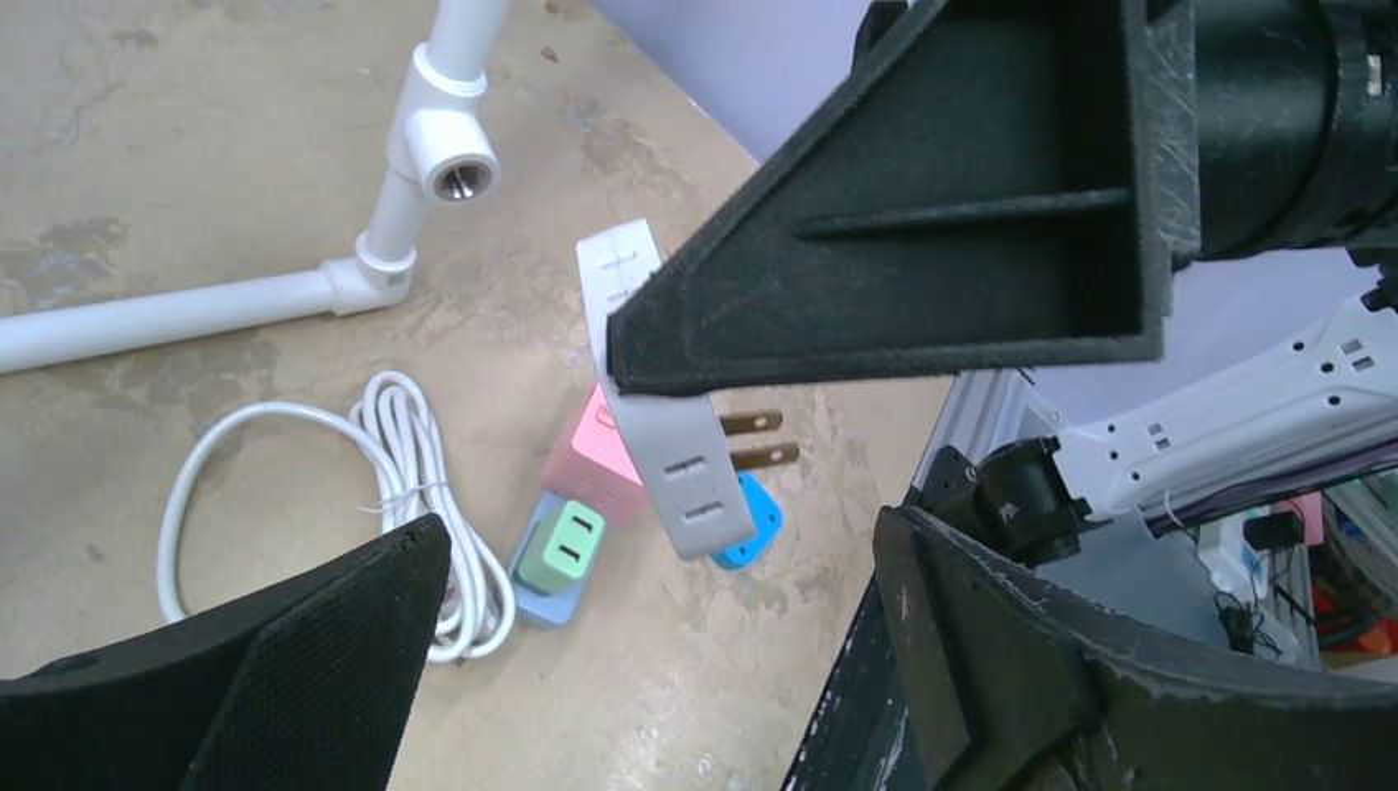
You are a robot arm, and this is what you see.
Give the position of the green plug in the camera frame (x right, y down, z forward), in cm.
(-7.5, 7.2, 36.9)

